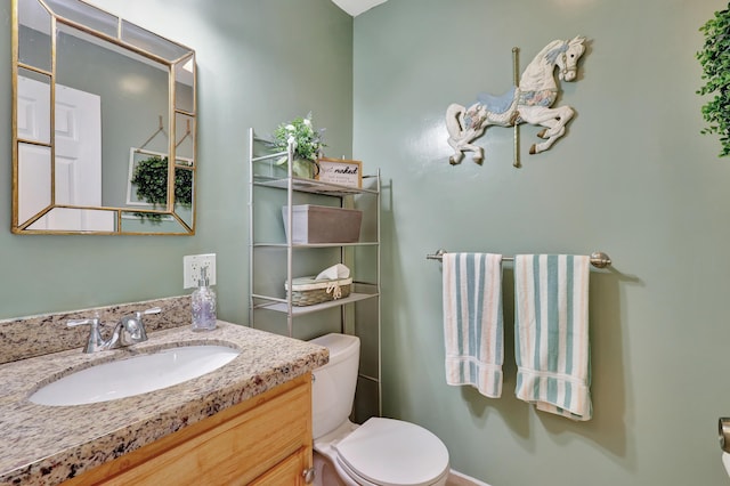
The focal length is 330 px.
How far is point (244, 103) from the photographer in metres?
1.36

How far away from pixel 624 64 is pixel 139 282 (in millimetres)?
1809

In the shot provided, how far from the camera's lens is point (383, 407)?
1.78 metres

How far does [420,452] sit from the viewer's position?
122cm

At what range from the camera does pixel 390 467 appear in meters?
1.14

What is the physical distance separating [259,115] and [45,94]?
690 millimetres

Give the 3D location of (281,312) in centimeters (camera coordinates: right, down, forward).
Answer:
(-36, 30, 142)

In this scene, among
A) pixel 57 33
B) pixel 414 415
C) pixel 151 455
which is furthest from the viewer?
pixel 414 415

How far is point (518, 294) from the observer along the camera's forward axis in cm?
131

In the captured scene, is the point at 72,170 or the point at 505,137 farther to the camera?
the point at 505,137

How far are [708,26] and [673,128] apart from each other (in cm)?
38

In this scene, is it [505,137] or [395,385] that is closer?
[505,137]

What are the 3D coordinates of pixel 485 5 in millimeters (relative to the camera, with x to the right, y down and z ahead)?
(531, -1049, 1453)

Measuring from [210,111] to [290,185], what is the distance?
1.32ft

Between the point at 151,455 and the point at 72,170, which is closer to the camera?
the point at 151,455

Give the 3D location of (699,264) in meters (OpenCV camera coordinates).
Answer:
(1.08, 0.07, 1.07)

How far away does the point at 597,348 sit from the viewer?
48.4 inches

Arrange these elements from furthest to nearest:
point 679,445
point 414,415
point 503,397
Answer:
1. point 414,415
2. point 503,397
3. point 679,445

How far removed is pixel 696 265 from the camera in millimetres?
1069

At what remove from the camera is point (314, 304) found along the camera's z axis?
1391mm

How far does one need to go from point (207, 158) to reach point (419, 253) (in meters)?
1.03

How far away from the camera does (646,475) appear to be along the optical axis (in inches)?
45.2

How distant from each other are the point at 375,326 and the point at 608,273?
108cm
